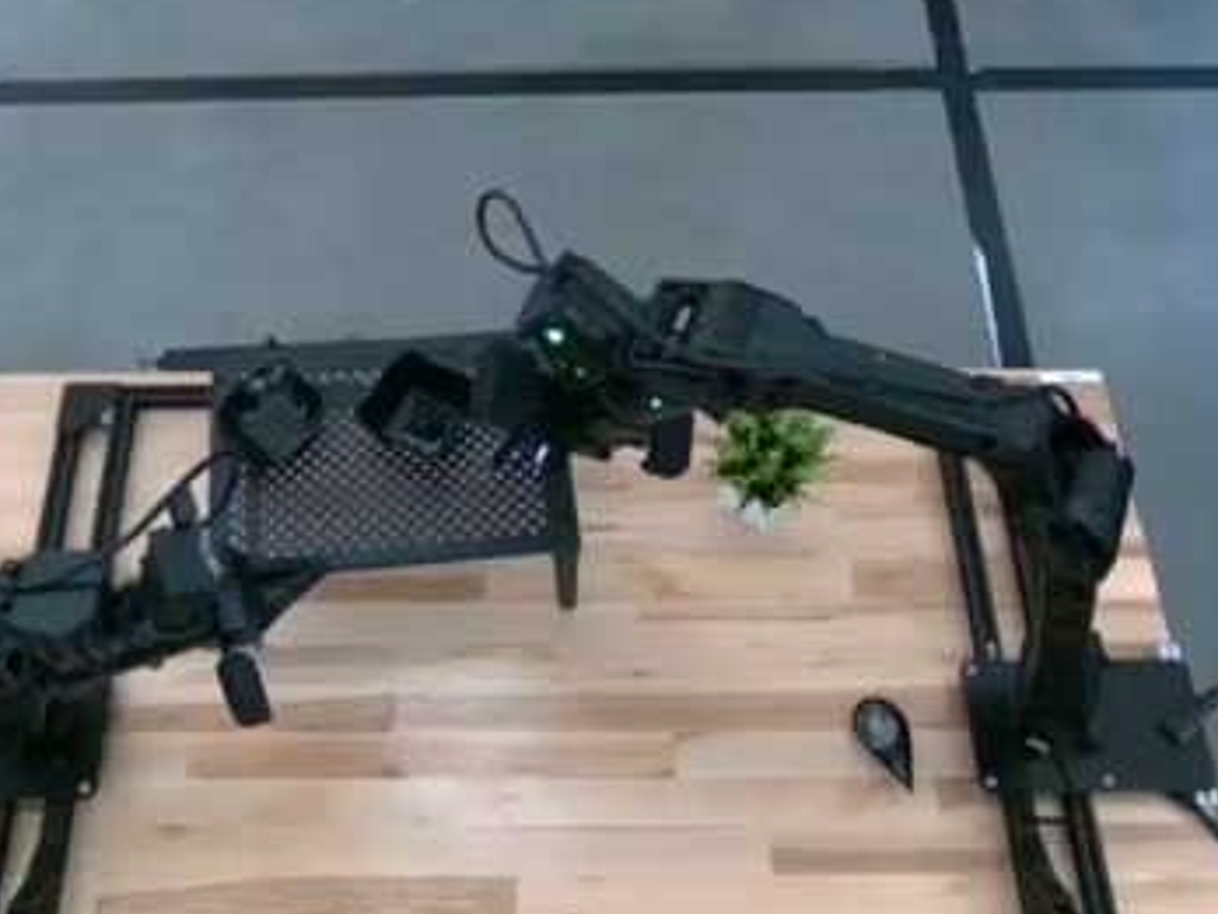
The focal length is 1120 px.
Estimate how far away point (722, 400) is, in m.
0.710
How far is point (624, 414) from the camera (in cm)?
79.0
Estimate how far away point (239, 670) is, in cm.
78.0
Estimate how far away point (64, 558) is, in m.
0.724
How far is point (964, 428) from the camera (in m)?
0.672
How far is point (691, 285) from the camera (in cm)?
73.6
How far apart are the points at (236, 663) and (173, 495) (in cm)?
14.2
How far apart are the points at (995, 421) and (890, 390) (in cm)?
6.3
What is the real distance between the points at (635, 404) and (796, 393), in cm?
11.7
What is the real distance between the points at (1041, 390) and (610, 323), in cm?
26.7
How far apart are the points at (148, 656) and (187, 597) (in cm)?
8.2
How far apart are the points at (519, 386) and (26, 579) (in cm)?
36.2
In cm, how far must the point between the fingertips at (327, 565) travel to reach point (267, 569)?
4.6
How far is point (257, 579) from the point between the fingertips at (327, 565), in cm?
5.3
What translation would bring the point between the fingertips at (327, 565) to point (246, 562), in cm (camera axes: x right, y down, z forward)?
-5.5, -0.3, -2.8
